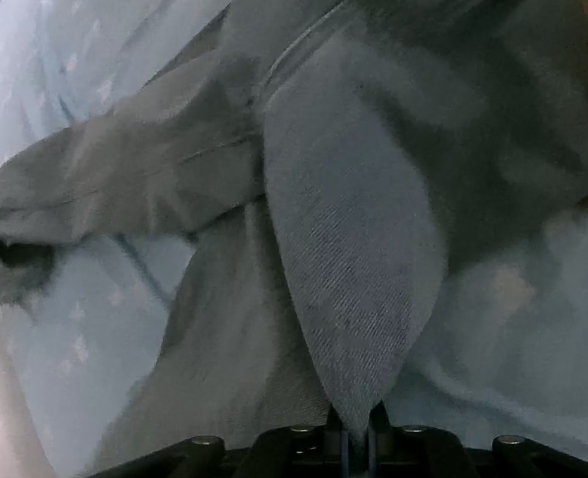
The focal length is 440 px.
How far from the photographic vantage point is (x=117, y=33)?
0.476 m

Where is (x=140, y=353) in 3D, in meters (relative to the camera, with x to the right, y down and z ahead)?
(-0.145, 0.101, 0.383)

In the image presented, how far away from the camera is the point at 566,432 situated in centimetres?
20.1

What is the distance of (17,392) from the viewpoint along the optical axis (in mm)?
932

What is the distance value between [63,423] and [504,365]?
521 mm

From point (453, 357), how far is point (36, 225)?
0.434 meters

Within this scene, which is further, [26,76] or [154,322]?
[26,76]

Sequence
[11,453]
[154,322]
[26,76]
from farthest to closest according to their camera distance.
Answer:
[11,453] > [26,76] > [154,322]

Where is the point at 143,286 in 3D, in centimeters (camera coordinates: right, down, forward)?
(-13.7, 3.9, 38.4)

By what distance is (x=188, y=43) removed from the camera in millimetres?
385

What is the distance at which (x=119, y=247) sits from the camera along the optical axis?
16.06 inches

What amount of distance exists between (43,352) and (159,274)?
0.924 feet

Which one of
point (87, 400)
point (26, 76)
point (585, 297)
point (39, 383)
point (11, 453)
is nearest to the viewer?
point (585, 297)

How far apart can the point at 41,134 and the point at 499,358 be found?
62.4 cm

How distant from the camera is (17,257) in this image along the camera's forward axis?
46.6 cm

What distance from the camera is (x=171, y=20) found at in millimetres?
417

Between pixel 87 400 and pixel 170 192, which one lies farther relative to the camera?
pixel 87 400

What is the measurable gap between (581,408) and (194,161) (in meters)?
0.296

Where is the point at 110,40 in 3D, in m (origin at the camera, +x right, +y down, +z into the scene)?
(-0.234, -0.251, 0.483)

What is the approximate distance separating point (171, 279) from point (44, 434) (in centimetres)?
38.3

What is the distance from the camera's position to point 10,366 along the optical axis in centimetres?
96.9

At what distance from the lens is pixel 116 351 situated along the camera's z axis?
16.01 inches

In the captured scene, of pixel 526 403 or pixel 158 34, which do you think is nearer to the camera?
pixel 526 403
